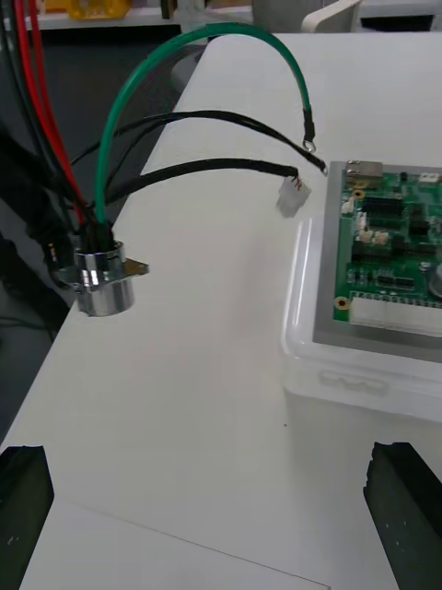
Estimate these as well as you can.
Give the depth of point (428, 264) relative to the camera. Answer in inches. Approximately 8.9 in.
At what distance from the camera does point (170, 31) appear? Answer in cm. Approximately 223.3 cm.
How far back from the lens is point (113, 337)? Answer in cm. Approximately 39.1 cm.
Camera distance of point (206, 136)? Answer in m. Approximately 0.572 m.
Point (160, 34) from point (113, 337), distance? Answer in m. Approximately 2.549 m.
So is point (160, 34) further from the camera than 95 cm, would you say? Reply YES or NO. YES.
